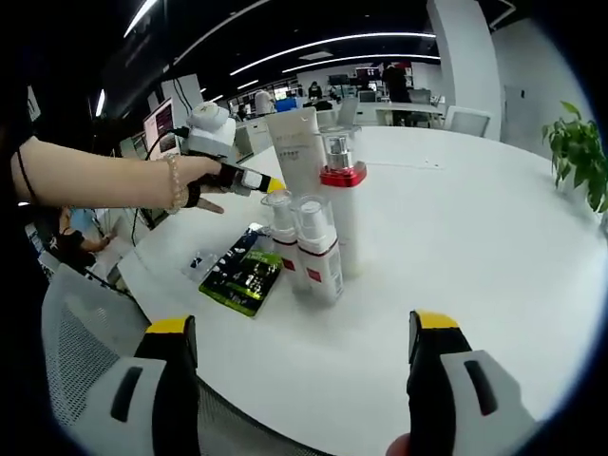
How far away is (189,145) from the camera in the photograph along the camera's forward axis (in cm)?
22.7

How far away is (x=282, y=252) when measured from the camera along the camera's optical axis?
0.195 meters

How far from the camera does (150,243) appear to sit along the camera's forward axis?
429mm

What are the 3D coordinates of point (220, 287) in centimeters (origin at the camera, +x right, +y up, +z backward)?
(-11.5, -8.4, -26.2)

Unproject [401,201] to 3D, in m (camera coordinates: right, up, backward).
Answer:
(0.185, 0.049, -0.339)

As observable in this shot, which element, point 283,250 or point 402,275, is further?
point 402,275

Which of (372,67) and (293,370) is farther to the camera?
(372,67)

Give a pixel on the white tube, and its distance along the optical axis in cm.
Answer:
(294, 148), 19.3 cm

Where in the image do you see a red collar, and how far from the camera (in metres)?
(343, 177), 0.165 metres

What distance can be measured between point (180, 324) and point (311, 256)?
115mm

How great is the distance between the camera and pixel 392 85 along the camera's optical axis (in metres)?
3.058

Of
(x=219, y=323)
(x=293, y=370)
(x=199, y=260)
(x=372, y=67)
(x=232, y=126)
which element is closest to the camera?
(x=293, y=370)

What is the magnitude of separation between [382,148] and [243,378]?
27.59 inches

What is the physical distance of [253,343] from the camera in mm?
188

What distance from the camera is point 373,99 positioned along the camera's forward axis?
133.21 inches

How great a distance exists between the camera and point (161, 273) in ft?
1.051

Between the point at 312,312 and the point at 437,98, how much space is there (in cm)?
470.7

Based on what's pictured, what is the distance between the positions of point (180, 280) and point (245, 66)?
18.557ft

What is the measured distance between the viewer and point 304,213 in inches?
5.94
